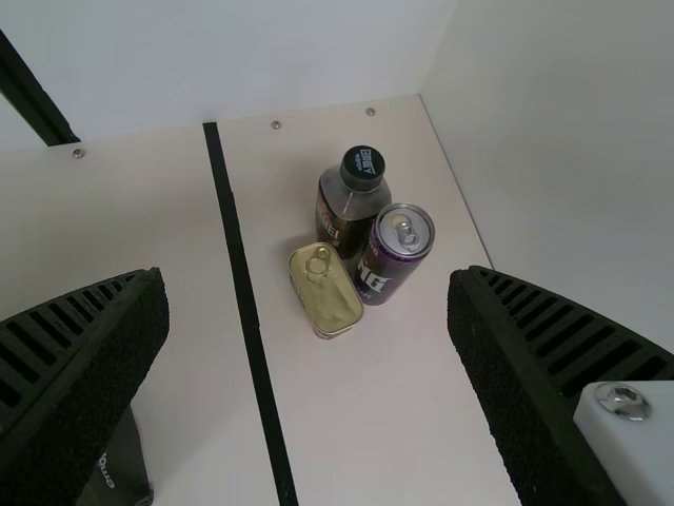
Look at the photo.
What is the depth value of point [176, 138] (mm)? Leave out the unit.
549
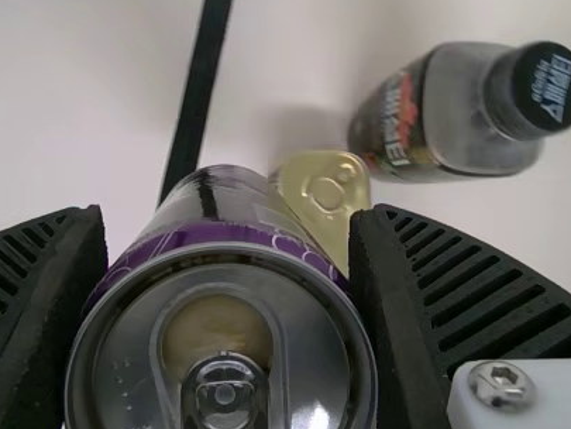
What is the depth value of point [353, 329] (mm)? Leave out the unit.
99
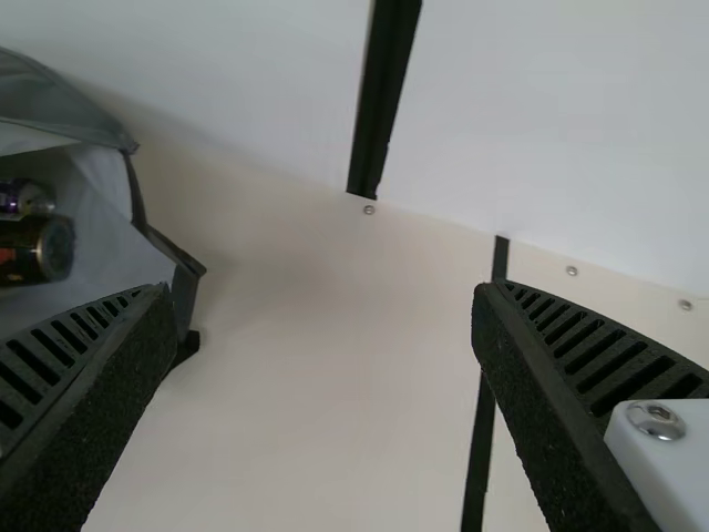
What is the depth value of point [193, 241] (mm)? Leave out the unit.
482
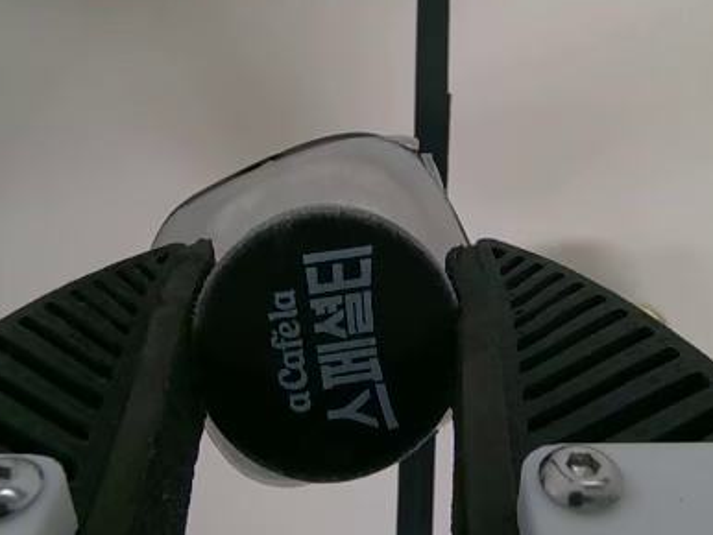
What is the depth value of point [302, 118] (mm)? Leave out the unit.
378
